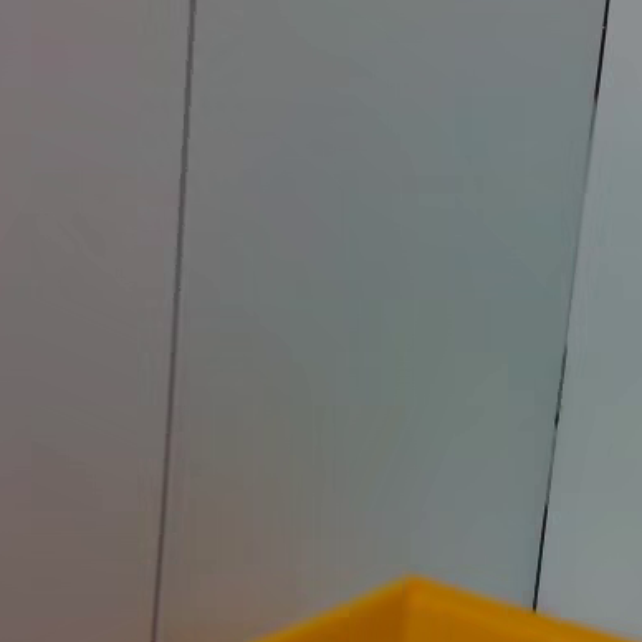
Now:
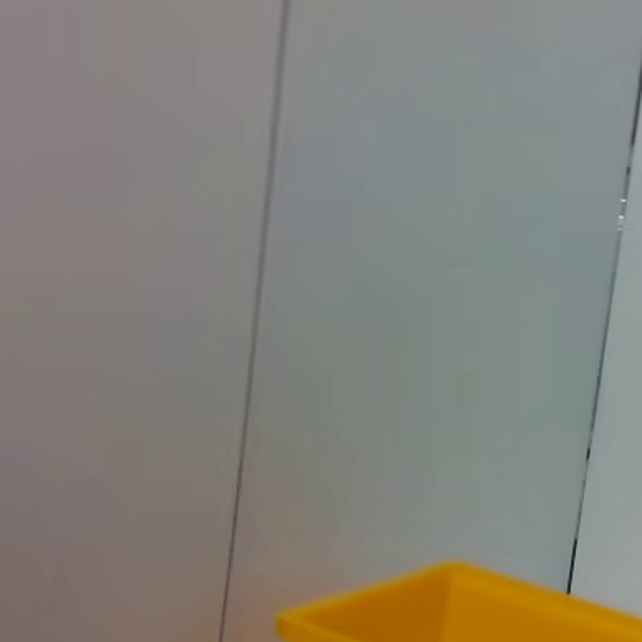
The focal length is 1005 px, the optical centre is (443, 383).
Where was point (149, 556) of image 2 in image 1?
[55, 603]
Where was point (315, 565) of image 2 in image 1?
[257, 591]
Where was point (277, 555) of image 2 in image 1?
[211, 585]
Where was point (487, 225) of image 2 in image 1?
[436, 202]
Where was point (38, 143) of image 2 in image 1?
out of view
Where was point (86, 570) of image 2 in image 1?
out of view
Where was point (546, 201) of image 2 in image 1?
[501, 172]
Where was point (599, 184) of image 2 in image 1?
[557, 152]
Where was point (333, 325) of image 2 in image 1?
[265, 322]
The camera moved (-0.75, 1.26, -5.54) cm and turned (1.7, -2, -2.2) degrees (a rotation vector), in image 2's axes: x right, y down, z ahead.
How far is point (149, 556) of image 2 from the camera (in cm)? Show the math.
In image 1: (55, 603)
Lens distortion: small
With the camera's turn undone = (55, 603) rotated by (-1.7, 2, 2.2) degrees = (84, 617)
Disparity in x = 84 - 149 = -65 px
Pixels from centre = 84 - 443 = -359 px
Depth = (focal length * move right - pixels from centre * move ahead) / disparity = (1005 * (-0.75) - (-359) * (-5.54)) / (-65) = (-753.75 - 1988.86) / (-65) = -2742.61 / (-65) = 42.2 cm
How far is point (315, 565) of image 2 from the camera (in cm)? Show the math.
In image 1: (257, 591)
Lens distortion: small
With the camera's turn undone = (257, 591) rotated by (-1.7, 2, 2.2) degrees = (284, 614)
Disparity in y = 614 - 565 = 49 px
Pixels from centre = 614 - 383 = 231 px
Depth = (focal length * move down - pixels from centre * move ahead) / disparity = (1005 * 1.26 - 231 * (-5.54)) / 49 = (1266.3 - (-1279.74)) / 49 = 2546.04 / 49 = 52.0 cm
